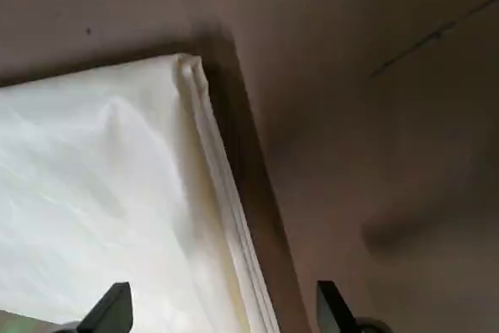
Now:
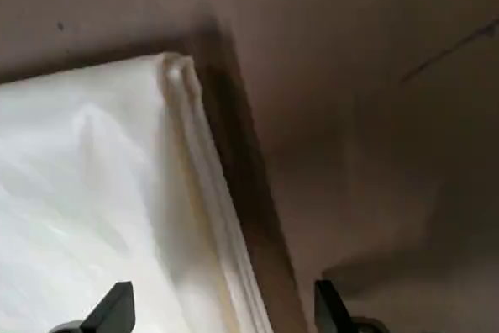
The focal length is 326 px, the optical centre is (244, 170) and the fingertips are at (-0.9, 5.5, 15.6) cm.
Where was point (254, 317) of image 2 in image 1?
[254, 286]
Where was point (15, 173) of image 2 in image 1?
[44, 158]
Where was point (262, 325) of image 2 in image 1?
[261, 292]
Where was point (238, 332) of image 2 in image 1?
[240, 299]
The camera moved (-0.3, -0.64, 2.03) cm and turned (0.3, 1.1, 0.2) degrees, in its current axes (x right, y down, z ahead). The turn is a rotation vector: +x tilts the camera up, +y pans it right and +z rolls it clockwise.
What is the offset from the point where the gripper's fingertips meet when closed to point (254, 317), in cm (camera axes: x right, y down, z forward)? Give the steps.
Same point in image 1: (254, 286)
Lens distortion: small
Corrected for the turn = (254, 286) rotated by (-0.3, -1.1, -0.2) degrees = (248, 288)
Disparity in y = 288 - 317 = -29 px
Pixels from centre = 288 - 170 = 118 px
Depth = (focal length * move down - pixels from centre * move ahead) / disparity = (326 * (-0.64) - 118 * 2.03) / (-29) = (-208.64 - 239.54) / (-29) = -448.18 / (-29) = 15.5 cm
Right of the camera = (x - centre x) * depth / focal length = (254 - 244) * 15.5 / 326 = 0.5 cm
Down from the camera = (y - centre y) * depth / focal length = (317 - 170) * 15.5 / 326 = 7.0 cm
From the fingertips = (right, down, depth) - fingertips = (0.5, 7.0, 15.5) - (-0.9, 5.5, 15.6) = (1.4, 1.5, -0.1) cm
Between the fingers? maybe
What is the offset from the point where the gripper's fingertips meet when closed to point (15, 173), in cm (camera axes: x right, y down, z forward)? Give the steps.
Same point in image 1: (44, 158)
Lens distortion: small
Corrected for the turn = (44, 158) rotated by (-0.3, -1.1, -0.2) degrees = (35, 160)
Disparity in x = 35 - 15 = 20 px
Pixels from centre = 35 - 244 = -209 px
Depth = (focal length * move right - pixels from centre * move ahead) / disparity = (326 * (-0.3) - (-209) * 2.03) / 20 = (-97.8 - (-424.27)) / 20 = 326.47 / 20 = 16.3 cm
Right of the camera ~ -11.6 cm
Down from the camera ~ 0.2 cm
From the fingertips = (right, down, depth) - fingertips = (-11.6, 0.2, 16.3) - (-0.9, 5.5, 15.6) = (-10.7, -5.3, 0.7) cm
Between the fingers? no
